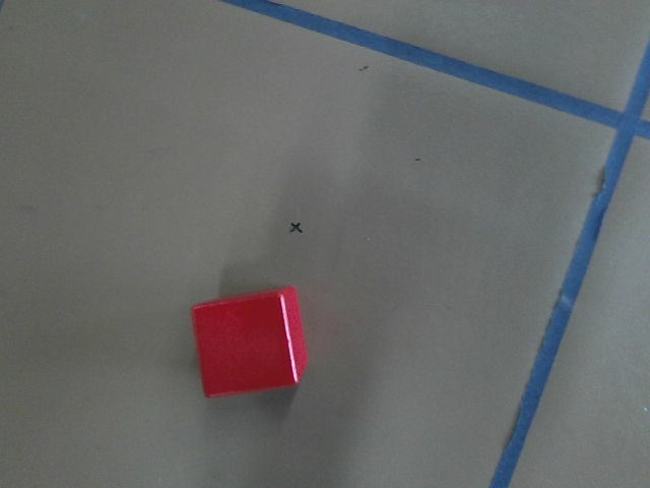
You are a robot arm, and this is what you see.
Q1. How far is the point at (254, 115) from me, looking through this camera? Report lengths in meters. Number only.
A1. 0.292

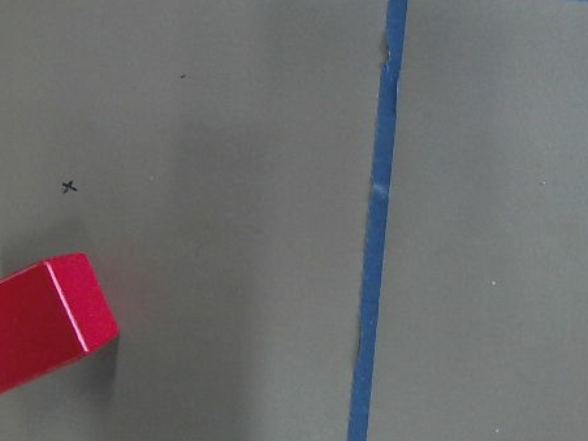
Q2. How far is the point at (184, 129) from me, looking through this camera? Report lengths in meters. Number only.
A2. 0.319

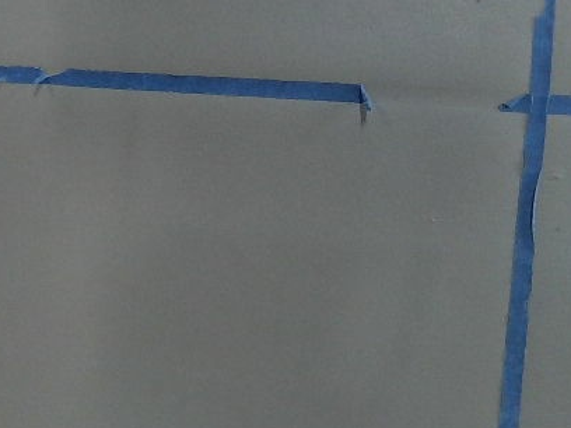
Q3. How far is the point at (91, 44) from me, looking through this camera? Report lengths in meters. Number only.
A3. 0.362

